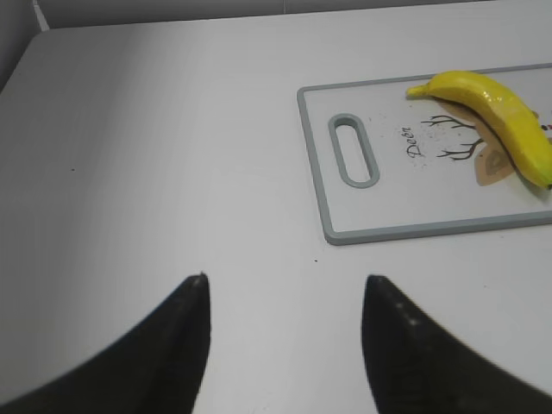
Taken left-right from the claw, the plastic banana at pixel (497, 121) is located 9 in to the right.
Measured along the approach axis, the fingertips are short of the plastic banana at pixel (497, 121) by 14 in.
